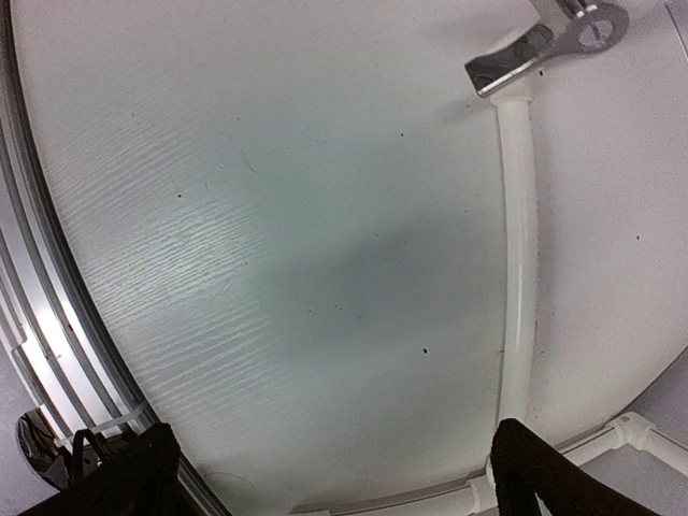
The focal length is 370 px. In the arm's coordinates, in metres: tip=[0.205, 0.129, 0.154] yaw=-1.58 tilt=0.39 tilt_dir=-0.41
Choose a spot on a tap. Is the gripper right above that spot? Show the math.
Tap: pixel (572, 26)
Going straight down, the gripper lands at: (302, 310)
Gap right in the picture ≈ 0.074 m
Gap up in the picture ≈ 0.125 m
Picture right, in the arm's axes = (cos(yaw), sin(yaw)) = (cos(-1.58), sin(-1.58)) = (-0.009, -1.000)
Picture up, in the arm's axes = (-sin(yaw), cos(yaw)) = (1.000, -0.009)
Move = gap right · picture right + gap up · picture up = 0.074 · (-0.009, -1.000) + 0.125 · (1.000, -0.009) = (0.124, -0.075) m
New position = tip + move = (0.205, 0.129) + (0.124, -0.075) = (0.329, 0.054) m
Length of the move = √(0.124² + (-0.075)²) = 0.145 m
Lined up (within 0.02 m)? 0.145 ≥ 0.02, so no
